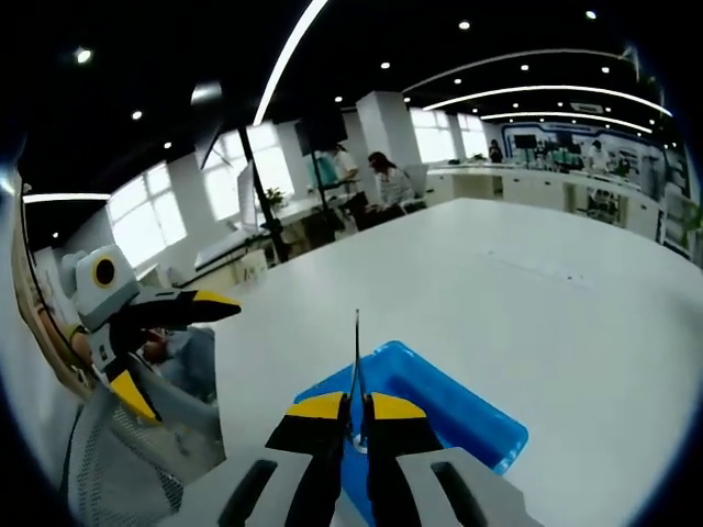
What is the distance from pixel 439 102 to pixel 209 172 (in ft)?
16.52

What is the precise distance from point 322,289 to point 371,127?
13.226ft

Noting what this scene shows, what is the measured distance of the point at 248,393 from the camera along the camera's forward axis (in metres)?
0.27

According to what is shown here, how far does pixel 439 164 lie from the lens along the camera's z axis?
15.756 feet

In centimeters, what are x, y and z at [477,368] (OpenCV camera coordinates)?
(14.1, 10.0, 22.7)

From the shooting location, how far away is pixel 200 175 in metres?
3.08

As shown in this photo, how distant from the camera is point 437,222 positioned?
0.74m

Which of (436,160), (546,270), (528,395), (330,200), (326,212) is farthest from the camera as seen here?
(436,160)

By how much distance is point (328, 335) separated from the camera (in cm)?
35.2

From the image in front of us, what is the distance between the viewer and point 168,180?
2791mm

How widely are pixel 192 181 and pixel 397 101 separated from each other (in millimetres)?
3832

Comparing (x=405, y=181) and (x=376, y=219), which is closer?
(x=405, y=181)

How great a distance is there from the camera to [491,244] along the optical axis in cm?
50.1

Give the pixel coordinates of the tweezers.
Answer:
(357, 345)

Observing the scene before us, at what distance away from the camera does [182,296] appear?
0.17 meters

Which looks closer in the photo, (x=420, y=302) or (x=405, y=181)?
(x=420, y=302)

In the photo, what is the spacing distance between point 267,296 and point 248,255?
160 millimetres

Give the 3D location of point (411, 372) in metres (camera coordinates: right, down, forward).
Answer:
(0.057, 0.091, 0.215)
